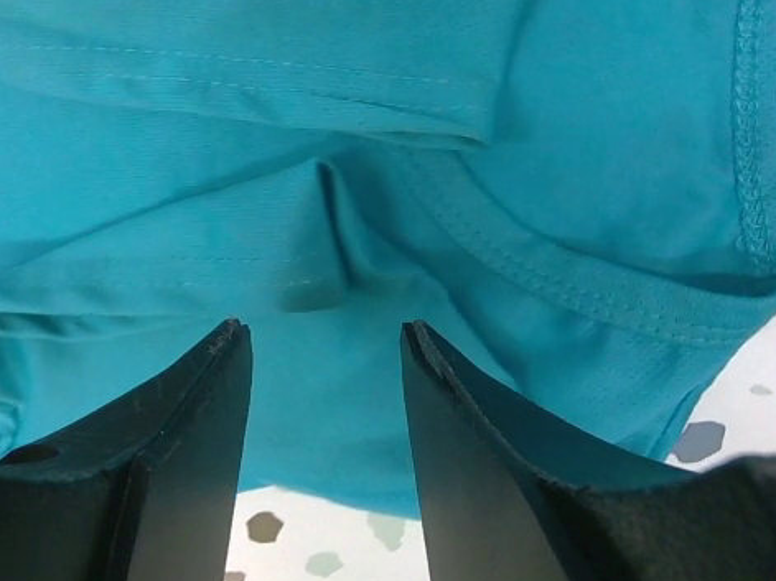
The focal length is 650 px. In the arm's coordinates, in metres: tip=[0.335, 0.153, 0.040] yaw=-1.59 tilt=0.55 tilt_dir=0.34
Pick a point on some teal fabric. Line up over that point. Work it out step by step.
Teal fabric: pixel (135, 99)
Spot straight below the gripper: (342, 295)
Gap right in the picture: about -0.050 m
Gap up in the picture: about 0.050 m
Picture right, in the arm's axes = (cos(yaw), sin(yaw)) = (cos(-1.59), sin(-1.59)) = (-0.019, -1.000)
Picture up, in the arm's axes = (-sin(yaw), cos(yaw)) = (1.000, -0.019)
Move = gap right * picture right + gap up * picture up = -0.050 * (-0.019, -1.000) + 0.050 * (1.000, -0.019) = (0.051, 0.049) m
New position = tip + move = (0.335, 0.153) + (0.051, 0.049) = (0.386, 0.202) m
Distance to move = sqrt(0.051^2 + 0.049^2) = 0.071 m
Lined up before moving (within 0.02 m)? 0.071 >= 0.02, so no
